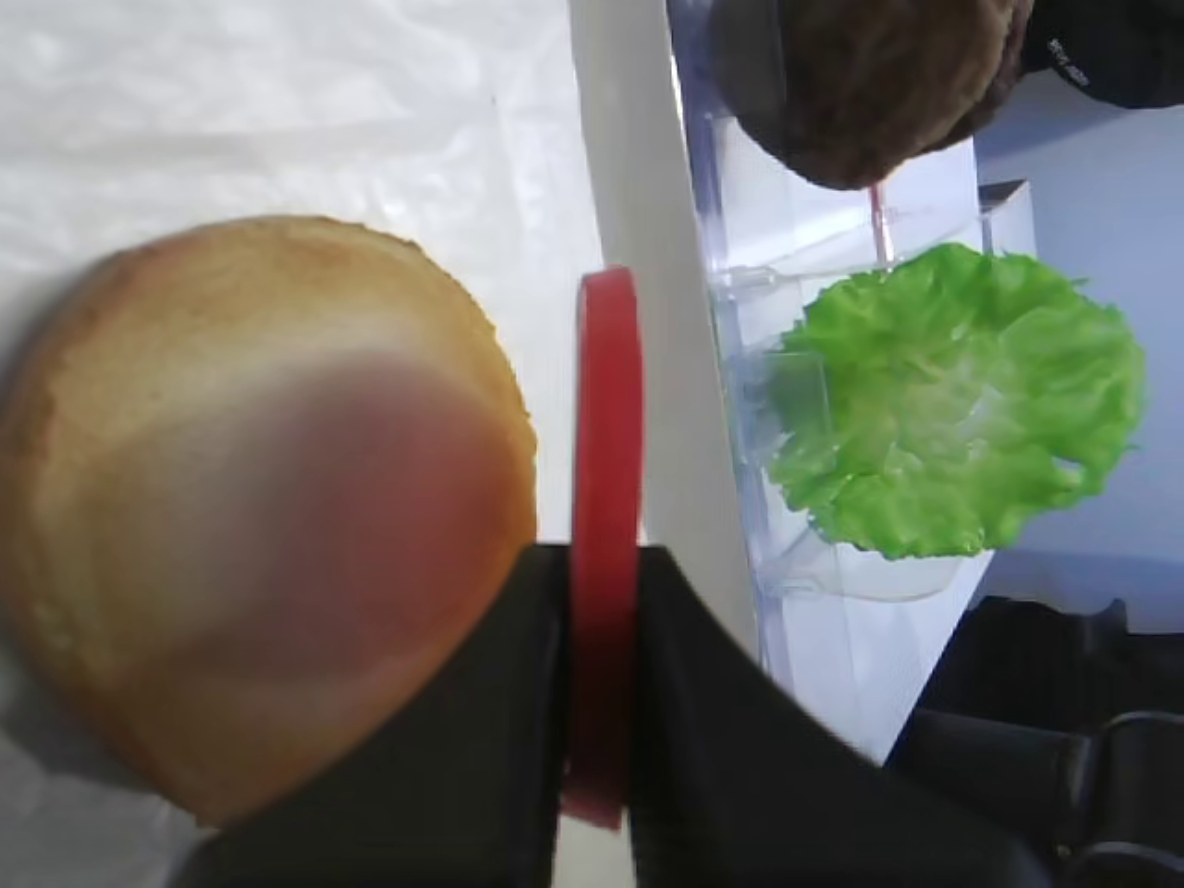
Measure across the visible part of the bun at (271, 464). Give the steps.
True span ≈ 8.7 cm
Endpoints: (66, 693), (444, 273)
Span in pixels = √((444 - 66)² + (693 - 273)²) = 565 px
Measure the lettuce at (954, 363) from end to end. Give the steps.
True span ≈ 11.2 cm
Endpoints: (949, 246), (963, 553)
Span in pixels = √((963 - 949)² + (553 - 246)²) = 307 px
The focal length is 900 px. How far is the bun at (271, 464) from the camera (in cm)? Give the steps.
Distance = focal length × true span / span in pixels = 900 × 8.7 / 565 = 13.9 cm
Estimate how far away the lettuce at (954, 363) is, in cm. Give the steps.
Distance = focal length × true span / span in pixels = 900 × 11.2 / 307 = 32.8 cm
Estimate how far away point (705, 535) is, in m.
0.257
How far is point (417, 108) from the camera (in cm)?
19.2
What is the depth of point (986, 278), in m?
0.301
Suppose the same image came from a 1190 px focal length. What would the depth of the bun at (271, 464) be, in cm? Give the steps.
Distance = focal length × true span / span in pixels = 1190 × 8.7 / 565 = 18.3 cm
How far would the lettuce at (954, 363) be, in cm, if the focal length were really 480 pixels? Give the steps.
Distance = focal length × true span / span in pixels = 480 × 11.2 / 307 = 17.5 cm
